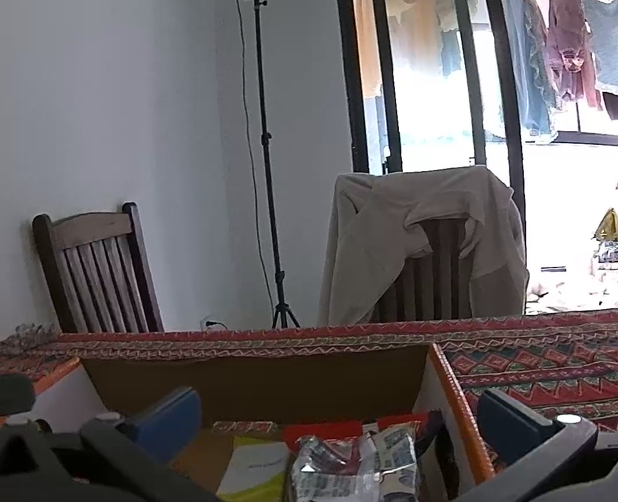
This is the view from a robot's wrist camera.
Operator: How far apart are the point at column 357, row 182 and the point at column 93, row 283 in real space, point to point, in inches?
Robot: approximately 28.4 in
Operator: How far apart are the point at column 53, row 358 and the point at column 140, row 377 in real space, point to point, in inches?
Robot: approximately 12.8 in
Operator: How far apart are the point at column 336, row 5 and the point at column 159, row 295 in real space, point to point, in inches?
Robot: approximately 59.9 in
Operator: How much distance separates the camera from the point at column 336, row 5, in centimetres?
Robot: approximately 178.3 cm
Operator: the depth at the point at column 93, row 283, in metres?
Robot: approximately 0.934 m
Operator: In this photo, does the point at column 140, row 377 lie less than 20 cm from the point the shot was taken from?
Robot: no
